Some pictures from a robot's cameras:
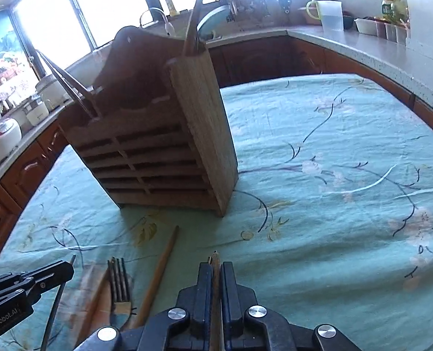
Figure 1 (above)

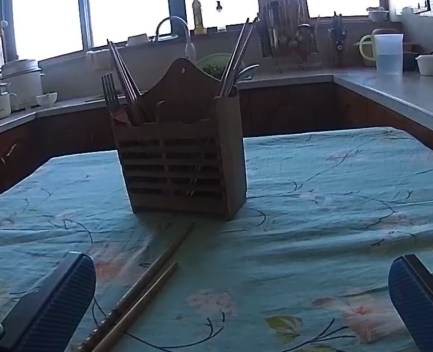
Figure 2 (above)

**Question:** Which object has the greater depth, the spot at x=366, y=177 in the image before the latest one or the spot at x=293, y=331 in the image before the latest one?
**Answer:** spot at x=366, y=177 in the image before the latest one

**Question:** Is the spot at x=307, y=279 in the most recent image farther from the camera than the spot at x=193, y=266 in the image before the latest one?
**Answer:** yes

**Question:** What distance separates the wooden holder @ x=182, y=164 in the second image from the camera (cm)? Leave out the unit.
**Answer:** 37.8

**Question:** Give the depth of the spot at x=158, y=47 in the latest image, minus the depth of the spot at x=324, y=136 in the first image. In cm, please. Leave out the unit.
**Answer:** 155.2

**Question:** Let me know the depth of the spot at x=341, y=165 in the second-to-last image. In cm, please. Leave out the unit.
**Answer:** 19.9

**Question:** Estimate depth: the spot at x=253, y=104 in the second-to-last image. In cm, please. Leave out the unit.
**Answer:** 34.9

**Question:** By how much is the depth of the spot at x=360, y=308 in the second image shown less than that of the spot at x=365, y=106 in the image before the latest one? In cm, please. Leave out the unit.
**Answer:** 6.4

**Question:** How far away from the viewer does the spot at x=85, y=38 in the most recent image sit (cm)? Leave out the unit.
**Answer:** 197.2

